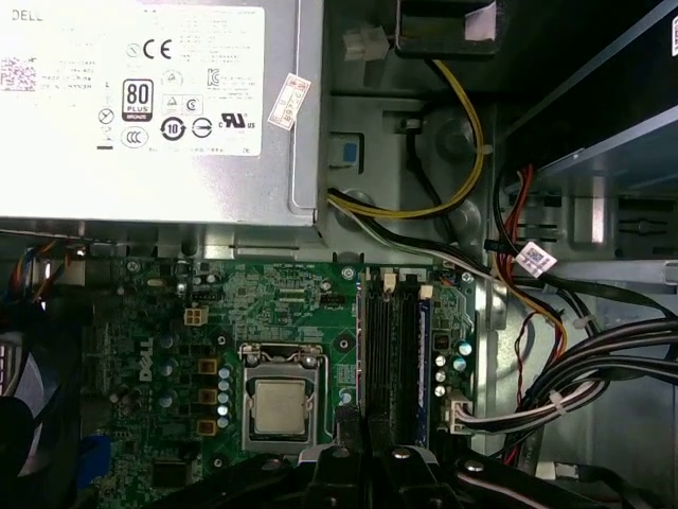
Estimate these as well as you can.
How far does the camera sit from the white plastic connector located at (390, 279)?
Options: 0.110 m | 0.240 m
0.240 m
